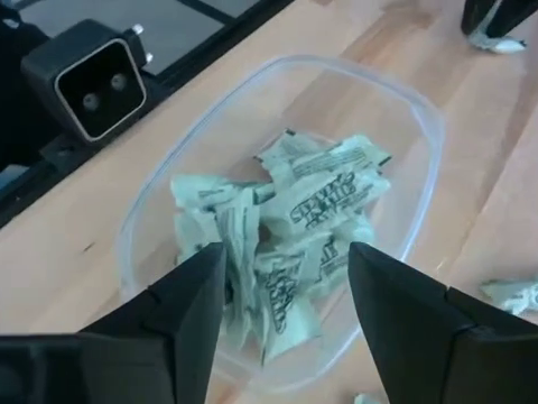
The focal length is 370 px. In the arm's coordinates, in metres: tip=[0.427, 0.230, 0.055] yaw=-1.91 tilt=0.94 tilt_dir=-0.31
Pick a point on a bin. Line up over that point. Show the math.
Bin: at (419, 112)
Spot straight below the gripper: (290, 295)
Error right in the image ≈ 0.087 m
Error up in the image ≈ 0.127 m
Image right, in the arm's axes = (cos(yaw), sin(yaw)) = (cos(-1.91), sin(-1.91)) = (-0.333, -0.943)
Image up, in the arm's axes = (-sin(yaw), cos(yaw)) = (0.943, -0.333)
Move = error right * image right + error up * image up = 0.087 * (-0.333, -0.943) + 0.127 * (0.943, -0.333) = (0.091, -0.124) m
Goal = tip + move = (0.427, 0.230) + (0.091, -0.124) = (0.518, 0.106) m
Distance to move = sqrt(0.091^2 + (-0.124)^2) = 0.154 m
Lined up already (within 0.02 m)? 0.154 >= 0.02, so no
